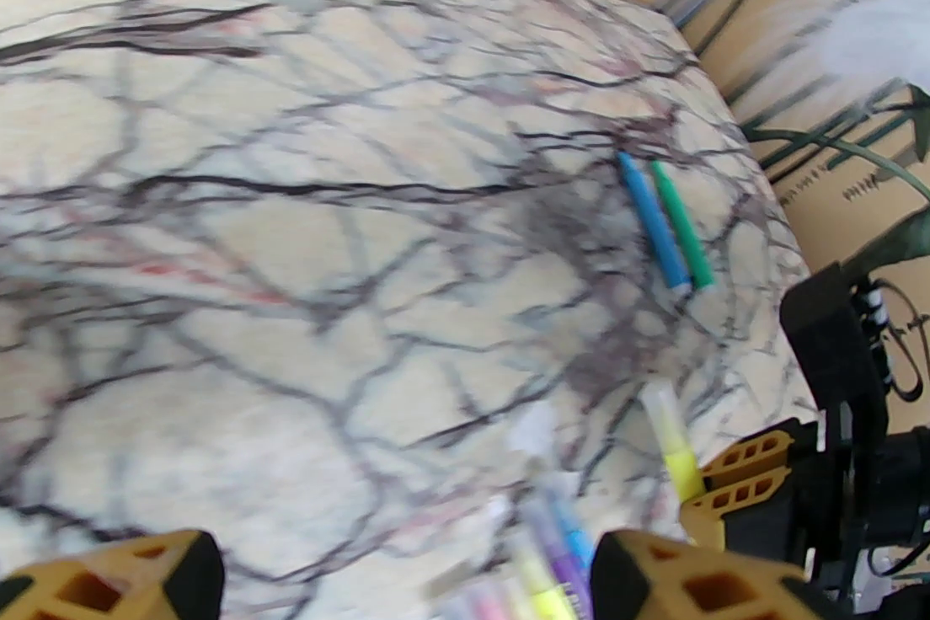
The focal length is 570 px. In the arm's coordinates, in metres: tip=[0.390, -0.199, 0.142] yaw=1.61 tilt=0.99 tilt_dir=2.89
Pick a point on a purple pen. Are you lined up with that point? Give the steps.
Purple pen: at (564, 566)
Spot straight below the gripper: (248, 538)
Error right in the image ≈ 0.149 m
Error up in the image ≈ -0.018 m
Image right, in the arm's axes = (cos(yaw), sin(yaw)) = (cos(1.61), sin(1.61)) = (-0.039, 0.999)
Image up, in the arm's axes = (-sin(yaw), cos(yaw)) = (-0.999, -0.039)
Move = error right × image right + error up × image up = 0.149 × (-0.039, 0.999) + (-0.018) × (-0.999, -0.039) = (0.012, 0.150) m
Target = tip + move = (0.390, -0.199) + (0.012, 0.150) = (0.402, -0.049) m
Length of the move = √(0.012² + 0.150²) = 0.150 m
Lined up (within 0.02 m)? 0.150 ≥ 0.02, so no
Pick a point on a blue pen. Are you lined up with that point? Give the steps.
Blue pen: at (647, 207)
Spot straight below the gripper: (248, 538)
Error right in the image ≈ 0.264 m
Error up in the image ≈ 0.219 m
Image right, in the arm's axes = (cos(yaw), sin(yaw)) = (cos(1.61), sin(1.61)) = (-0.039, 0.999)
Image up, in the arm's axes = (-sin(yaw), cos(yaw)) = (-0.999, -0.039)
Move = error right × image right + error up × image up = 0.264 × (-0.039, 0.999) + 0.219 × (-0.999, -0.039) = (-0.229, 0.255) m
Target = tip + move = (0.390, -0.199) + (-0.229, 0.255) = (0.161, 0.056) m
Length of the move = √((-0.229)² + 0.255²) = 0.343 m
Lined up (within 0.02 m)? 0.343 ≥ 0.02, so no
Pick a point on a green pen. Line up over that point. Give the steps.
Green pen: at (688, 240)
Spot straight below the gripper: (248, 538)
Error right in the image ≈ 0.309 m
Error up in the image ≈ 0.202 m
Image right, in the arm's axes = (cos(yaw), sin(yaw)) = (cos(1.61), sin(1.61)) = (-0.039, 0.999)
Image up, in the arm's axes = (-sin(yaw), cos(yaw)) = (-0.999, -0.039)
Move = error right × image right + error up × image up = 0.309 × (-0.039, 0.999) + 0.202 × (-0.999, -0.039) = (-0.214, 0.301) m
Target = tip + move = (0.390, -0.199) + (-0.214, 0.301) = (0.176, 0.102) m
Length of the move = √((-0.214)² + 0.301²) = 0.369 m
Lined up already (within 0.02 m)? 0.369 ≥ 0.02, so no
